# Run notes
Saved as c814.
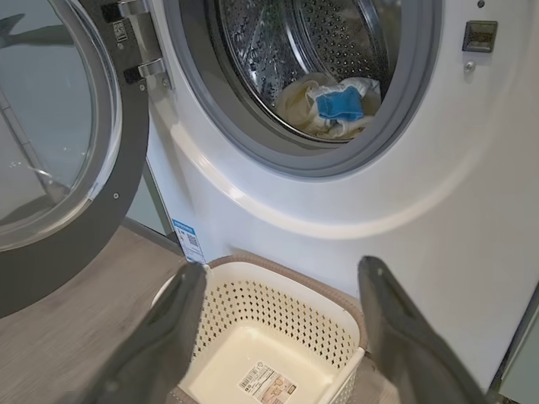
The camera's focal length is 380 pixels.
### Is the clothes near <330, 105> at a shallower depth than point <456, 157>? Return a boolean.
False

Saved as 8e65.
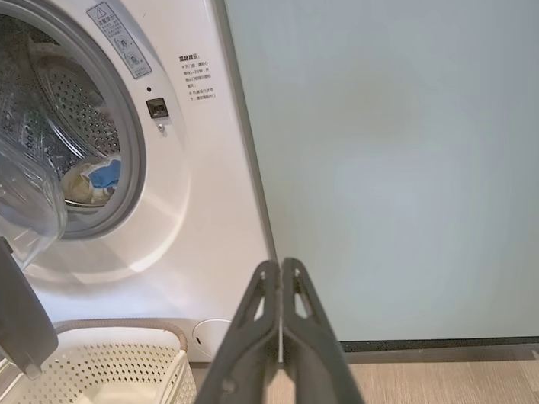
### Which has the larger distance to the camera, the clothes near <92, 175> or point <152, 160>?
The clothes near <92, 175>

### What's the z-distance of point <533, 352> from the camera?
~594 millimetres

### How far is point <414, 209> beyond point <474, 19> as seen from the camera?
~105 millimetres

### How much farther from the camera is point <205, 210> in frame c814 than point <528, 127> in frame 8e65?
244 millimetres

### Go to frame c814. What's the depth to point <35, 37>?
~419 millimetres

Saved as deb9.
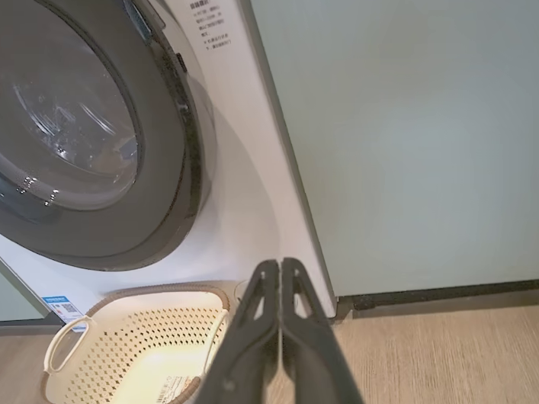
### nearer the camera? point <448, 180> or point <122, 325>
Point <448, 180>

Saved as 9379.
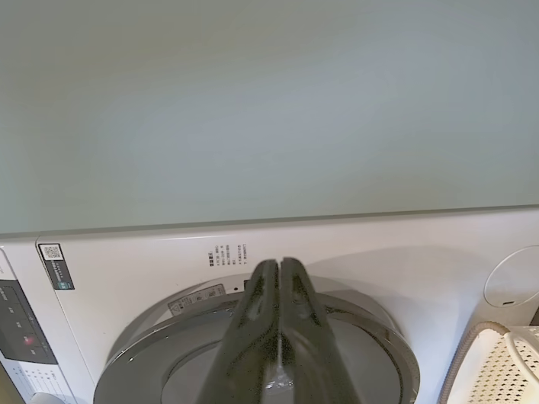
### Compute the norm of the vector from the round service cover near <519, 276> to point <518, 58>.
~300 millimetres

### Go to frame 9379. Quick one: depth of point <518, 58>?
~367 millimetres

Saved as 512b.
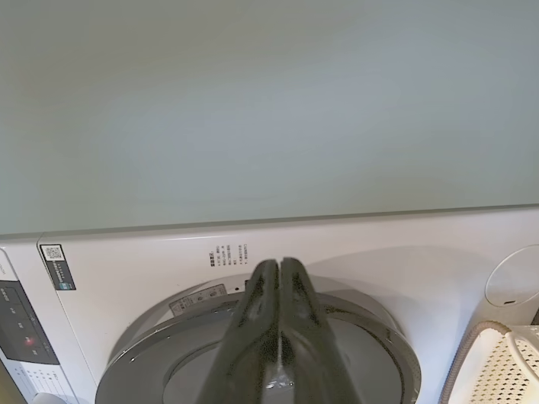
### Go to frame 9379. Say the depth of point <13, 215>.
~389 millimetres

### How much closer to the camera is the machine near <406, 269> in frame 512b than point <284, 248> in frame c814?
72 millimetres

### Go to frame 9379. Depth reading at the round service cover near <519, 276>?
~502 millimetres

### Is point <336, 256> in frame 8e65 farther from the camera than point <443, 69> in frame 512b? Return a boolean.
True

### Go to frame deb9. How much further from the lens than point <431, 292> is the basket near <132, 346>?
~134 millimetres

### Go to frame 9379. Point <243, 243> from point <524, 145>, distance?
~338 millimetres

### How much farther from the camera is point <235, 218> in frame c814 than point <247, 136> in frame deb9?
132 millimetres

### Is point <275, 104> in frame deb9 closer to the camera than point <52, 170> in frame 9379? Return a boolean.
False

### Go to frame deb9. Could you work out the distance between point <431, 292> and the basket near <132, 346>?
~549 millimetres

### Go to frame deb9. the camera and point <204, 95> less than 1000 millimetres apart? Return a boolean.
True

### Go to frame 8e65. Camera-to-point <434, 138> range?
~404 millimetres

